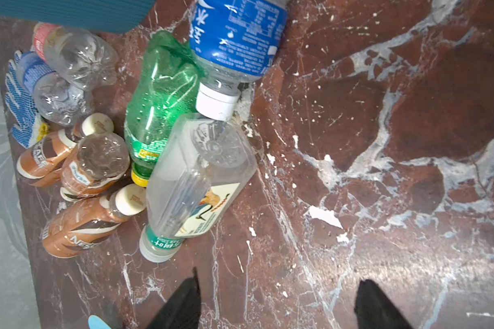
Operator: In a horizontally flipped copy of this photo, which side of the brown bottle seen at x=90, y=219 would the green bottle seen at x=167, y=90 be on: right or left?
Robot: left
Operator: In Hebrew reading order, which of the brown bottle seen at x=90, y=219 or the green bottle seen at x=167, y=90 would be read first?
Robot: the green bottle
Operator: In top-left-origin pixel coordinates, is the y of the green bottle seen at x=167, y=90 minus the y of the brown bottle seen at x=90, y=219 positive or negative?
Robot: negative
